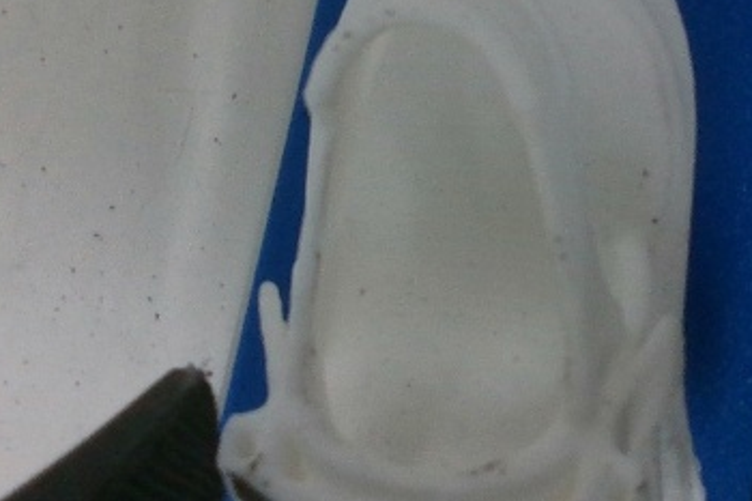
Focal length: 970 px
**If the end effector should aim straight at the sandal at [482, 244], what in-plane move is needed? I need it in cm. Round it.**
0 cm right; 2 cm up.

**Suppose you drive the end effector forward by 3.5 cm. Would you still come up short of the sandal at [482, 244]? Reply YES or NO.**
NO.

